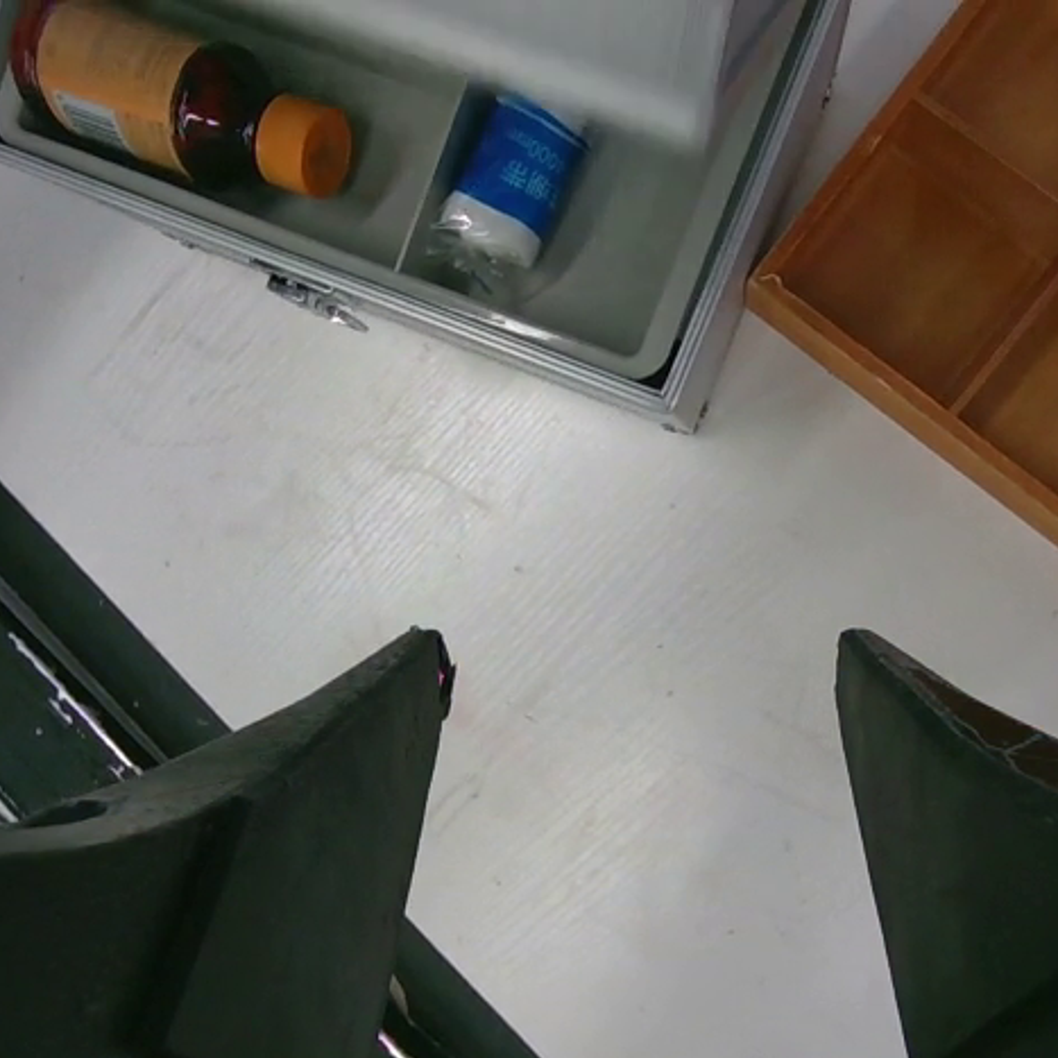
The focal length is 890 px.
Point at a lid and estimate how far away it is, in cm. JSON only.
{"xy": [304, 137], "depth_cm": 27.7}
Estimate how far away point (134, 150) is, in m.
0.28
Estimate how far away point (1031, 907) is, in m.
0.07
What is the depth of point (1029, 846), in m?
0.07
